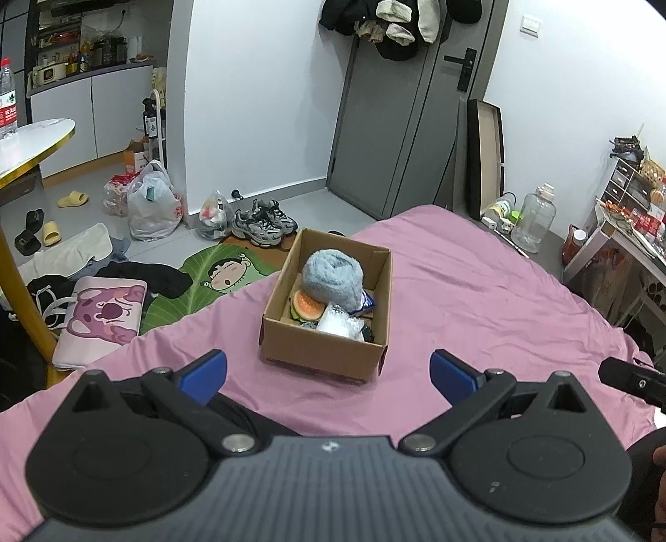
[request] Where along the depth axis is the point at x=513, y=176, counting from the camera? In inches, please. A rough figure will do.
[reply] 43 inches.
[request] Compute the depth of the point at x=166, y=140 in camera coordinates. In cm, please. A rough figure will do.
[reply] 120 centimetres.
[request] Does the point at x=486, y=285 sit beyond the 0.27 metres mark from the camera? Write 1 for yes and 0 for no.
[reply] 1
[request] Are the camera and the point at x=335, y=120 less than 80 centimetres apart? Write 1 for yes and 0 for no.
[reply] 0
